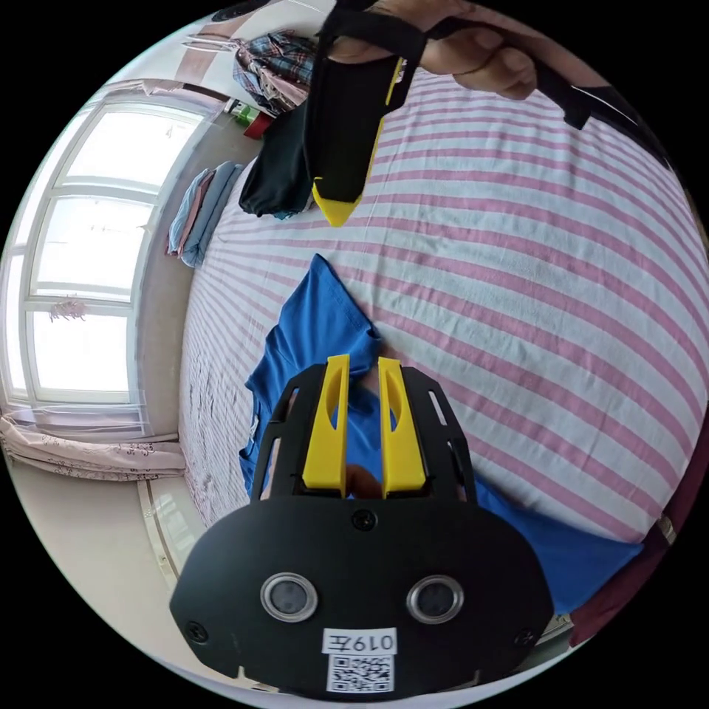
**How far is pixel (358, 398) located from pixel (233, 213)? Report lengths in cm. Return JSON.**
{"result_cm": 178.8}

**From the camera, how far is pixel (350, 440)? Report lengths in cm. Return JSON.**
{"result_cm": 49.8}

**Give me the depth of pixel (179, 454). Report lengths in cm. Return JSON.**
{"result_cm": 269.6}

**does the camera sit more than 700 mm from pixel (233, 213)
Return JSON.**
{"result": true}

